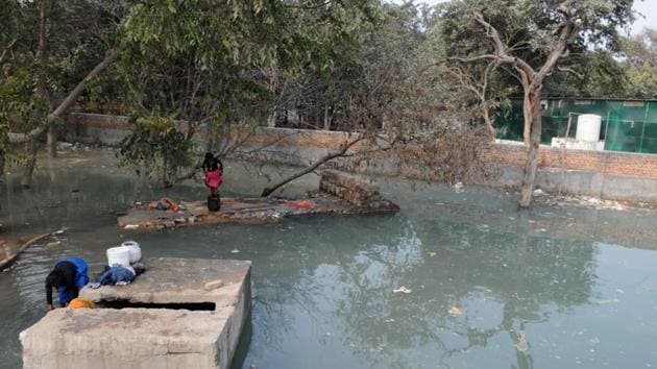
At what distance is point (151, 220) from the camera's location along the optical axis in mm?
9680

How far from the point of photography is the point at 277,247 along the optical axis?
29.8 ft

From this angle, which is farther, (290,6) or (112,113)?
(112,113)

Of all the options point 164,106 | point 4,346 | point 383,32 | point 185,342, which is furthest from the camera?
point 383,32

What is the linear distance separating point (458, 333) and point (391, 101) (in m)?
5.79

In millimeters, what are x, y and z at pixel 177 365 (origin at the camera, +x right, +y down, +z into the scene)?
(-1184, 1421, 4203)

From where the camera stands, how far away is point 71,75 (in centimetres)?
1020

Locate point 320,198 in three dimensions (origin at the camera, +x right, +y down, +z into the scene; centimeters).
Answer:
(-18, 33, 1244)

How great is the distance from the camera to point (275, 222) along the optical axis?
1056 centimetres

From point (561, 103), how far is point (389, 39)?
7.88 meters

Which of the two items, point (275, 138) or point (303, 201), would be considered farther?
point (275, 138)

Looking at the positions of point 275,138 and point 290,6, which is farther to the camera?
point 275,138

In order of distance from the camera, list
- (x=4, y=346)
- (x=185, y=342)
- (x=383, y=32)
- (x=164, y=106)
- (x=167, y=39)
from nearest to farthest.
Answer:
1. (x=185, y=342)
2. (x=4, y=346)
3. (x=167, y=39)
4. (x=164, y=106)
5. (x=383, y=32)

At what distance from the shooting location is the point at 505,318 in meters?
6.66

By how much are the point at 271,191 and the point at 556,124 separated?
13.6m

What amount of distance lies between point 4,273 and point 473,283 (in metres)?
6.55

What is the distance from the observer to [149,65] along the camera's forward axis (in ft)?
30.5

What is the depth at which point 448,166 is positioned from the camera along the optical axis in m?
10.8

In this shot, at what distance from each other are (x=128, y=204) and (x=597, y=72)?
15032 millimetres

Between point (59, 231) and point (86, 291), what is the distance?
4.63m

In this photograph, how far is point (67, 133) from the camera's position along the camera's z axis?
21047 millimetres

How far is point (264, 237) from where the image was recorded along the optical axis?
377 inches

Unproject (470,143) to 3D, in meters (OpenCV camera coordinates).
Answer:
(2.89, -0.84, 10.87)
